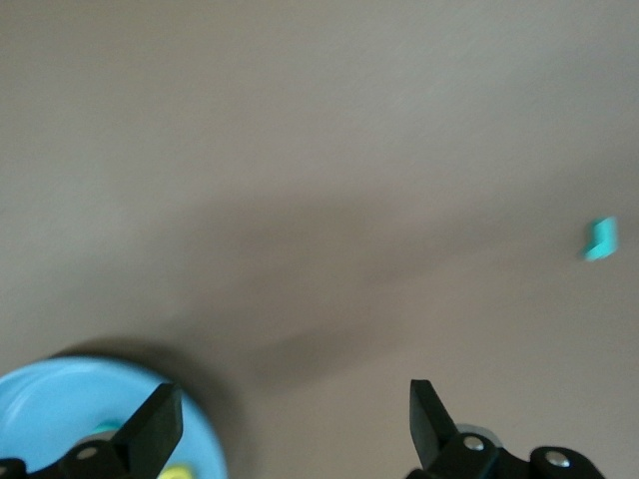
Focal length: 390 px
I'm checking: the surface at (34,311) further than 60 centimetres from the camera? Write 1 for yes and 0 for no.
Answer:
0
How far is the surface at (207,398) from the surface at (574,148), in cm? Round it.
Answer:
approx. 31 centimetres
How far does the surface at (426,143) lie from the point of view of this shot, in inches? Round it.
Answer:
approx. 10 inches
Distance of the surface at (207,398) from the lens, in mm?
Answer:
approx. 293 millimetres
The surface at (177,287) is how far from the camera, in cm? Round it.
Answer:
approx. 27 centimetres
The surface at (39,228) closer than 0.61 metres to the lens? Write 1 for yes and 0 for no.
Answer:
1
